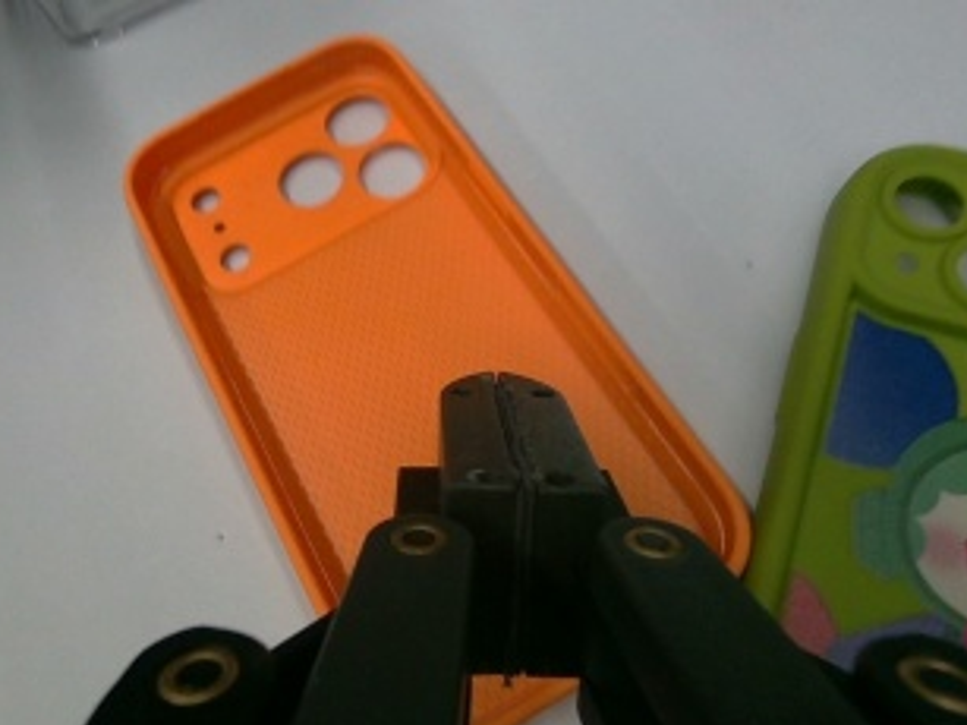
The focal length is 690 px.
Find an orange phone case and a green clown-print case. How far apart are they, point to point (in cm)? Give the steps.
Orange phone case: pixel (392, 316), depth ≈ 15.4 cm
Green clown-print case: pixel (959, 427), depth ≈ 11.8 cm
Gap in the image plane ≈ 10.3 cm
Depth gap = 15.4 − 11.8 = 3.6 cm
Straight-line distance = √(gap in the image plane² + depth gap²) = √(10.3² + 3.6²) = 10.9 cm
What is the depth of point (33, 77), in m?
0.21
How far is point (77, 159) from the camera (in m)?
0.19
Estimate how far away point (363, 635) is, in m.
0.06
